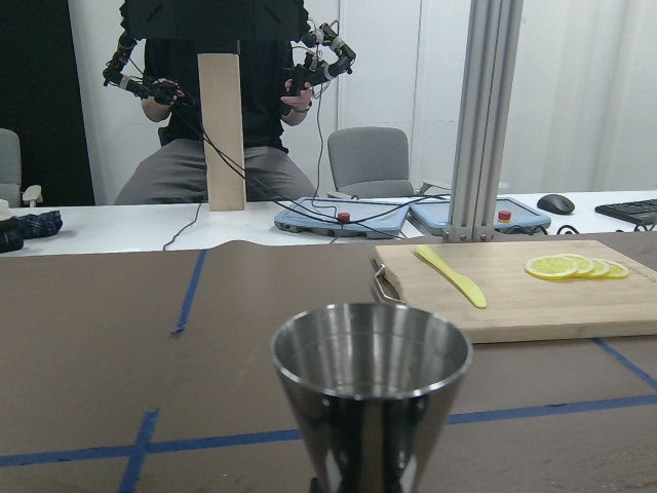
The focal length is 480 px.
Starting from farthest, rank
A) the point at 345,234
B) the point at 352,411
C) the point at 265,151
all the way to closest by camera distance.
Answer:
the point at 265,151, the point at 345,234, the point at 352,411

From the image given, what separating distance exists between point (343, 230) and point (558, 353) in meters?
0.657

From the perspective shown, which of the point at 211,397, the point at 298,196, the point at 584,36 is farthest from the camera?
the point at 584,36

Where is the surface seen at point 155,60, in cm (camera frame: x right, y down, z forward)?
(-56.9, -61.9, 156.2)

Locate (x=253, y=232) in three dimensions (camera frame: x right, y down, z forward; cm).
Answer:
(-17.7, -3.8, 111.0)

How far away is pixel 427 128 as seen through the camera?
2.626 meters

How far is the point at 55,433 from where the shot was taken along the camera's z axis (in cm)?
33.5

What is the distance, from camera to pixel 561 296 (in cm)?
50.9

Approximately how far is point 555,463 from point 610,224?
105.8 cm

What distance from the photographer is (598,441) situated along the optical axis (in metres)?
0.331

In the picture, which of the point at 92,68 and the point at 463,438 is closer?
the point at 463,438

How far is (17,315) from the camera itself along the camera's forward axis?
501 millimetres

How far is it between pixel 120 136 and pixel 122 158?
0.111m

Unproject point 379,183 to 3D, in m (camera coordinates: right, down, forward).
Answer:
(0.233, -0.306, 2.216)

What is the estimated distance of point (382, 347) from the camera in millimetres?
144

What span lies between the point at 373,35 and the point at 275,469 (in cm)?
245.3

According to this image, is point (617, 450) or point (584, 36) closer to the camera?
point (617, 450)

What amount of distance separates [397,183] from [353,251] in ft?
5.307

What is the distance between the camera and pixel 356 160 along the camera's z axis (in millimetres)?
2153

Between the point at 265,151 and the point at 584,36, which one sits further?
the point at 584,36

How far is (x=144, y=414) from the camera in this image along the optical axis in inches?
14.00

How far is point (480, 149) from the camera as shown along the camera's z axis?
671mm
